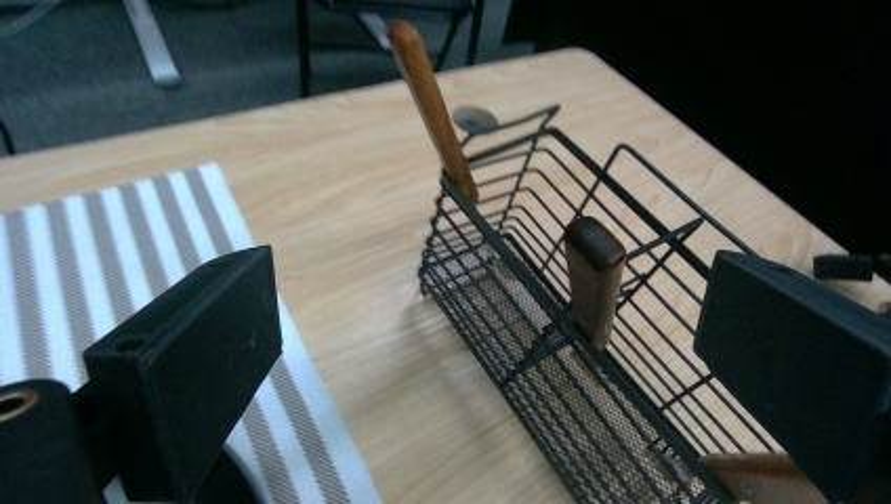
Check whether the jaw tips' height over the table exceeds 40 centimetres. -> No
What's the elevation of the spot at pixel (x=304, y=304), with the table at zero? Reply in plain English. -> Its height is 0.0 centimetres.
